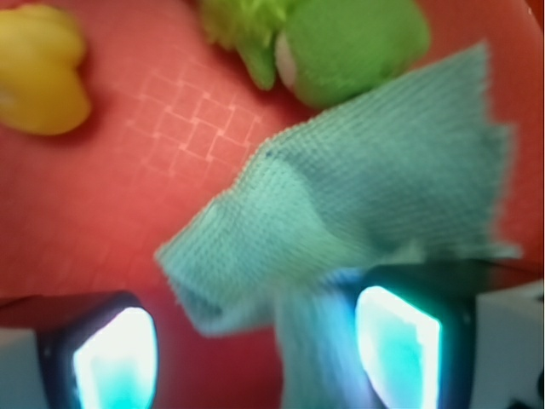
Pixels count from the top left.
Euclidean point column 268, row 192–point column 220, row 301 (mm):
30
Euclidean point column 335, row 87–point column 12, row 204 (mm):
92
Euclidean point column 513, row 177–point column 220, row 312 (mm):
113
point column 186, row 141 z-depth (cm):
8.2
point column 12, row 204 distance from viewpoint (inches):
2.9
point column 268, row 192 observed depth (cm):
7.1
